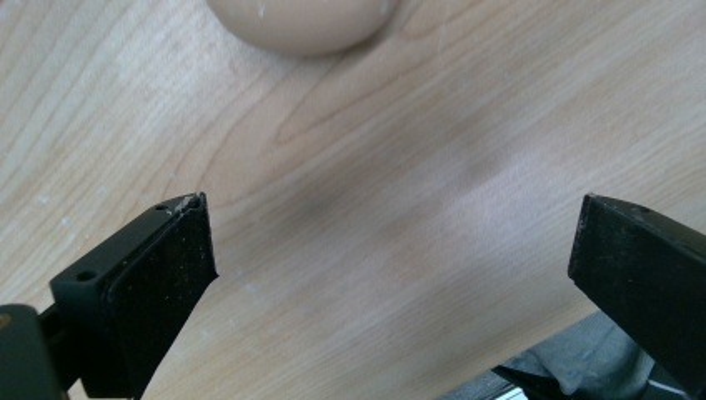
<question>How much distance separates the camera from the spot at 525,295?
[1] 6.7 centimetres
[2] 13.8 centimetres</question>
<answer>2</answer>
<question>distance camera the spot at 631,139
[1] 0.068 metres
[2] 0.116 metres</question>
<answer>2</answer>
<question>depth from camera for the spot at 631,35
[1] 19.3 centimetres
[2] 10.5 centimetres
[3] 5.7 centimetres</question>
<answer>2</answer>
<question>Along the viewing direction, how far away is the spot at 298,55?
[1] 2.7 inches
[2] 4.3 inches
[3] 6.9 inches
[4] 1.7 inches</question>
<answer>2</answer>
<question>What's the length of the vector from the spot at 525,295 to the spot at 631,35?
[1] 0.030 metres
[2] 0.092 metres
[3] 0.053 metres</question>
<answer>2</answer>
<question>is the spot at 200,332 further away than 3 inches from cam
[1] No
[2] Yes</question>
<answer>2</answer>
